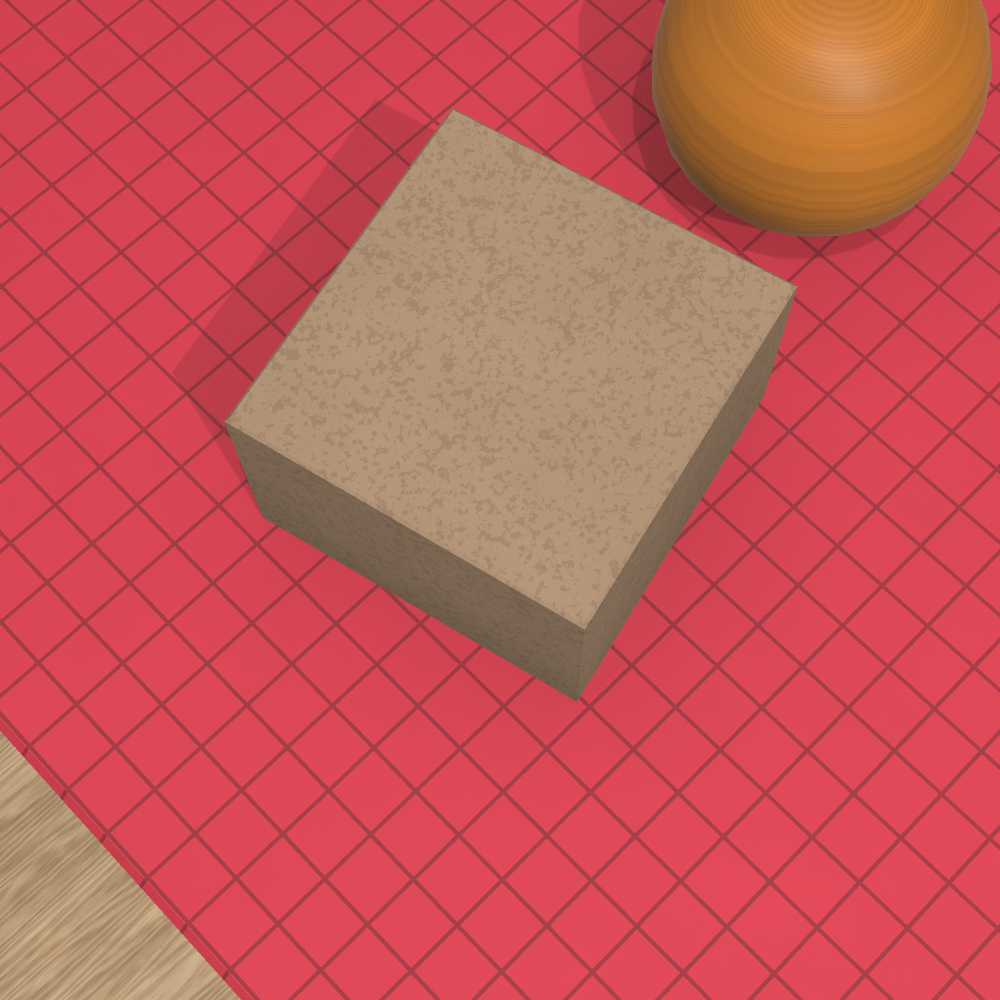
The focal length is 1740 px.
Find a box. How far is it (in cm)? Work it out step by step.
Pixel: (511, 398)
Edge pixels: (387, 590), (619, 195)
Size in the image = sqrt((619 - 387)^2 + (590 - 195)^2) = 458 px
True size ≈ 10.7 cm
Depth = focal length * true size / size in the image = 1740 * 10.7 / 458 = 40.7 cm
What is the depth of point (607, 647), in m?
0.410
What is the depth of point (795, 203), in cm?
41.2
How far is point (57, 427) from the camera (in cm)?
43.9
